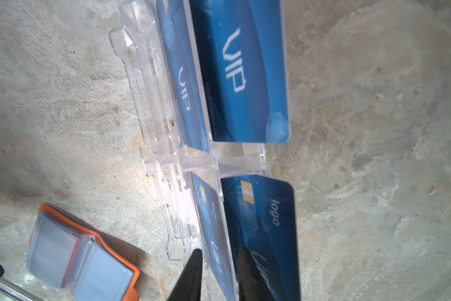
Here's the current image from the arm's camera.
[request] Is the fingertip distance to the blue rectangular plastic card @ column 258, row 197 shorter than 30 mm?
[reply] No.
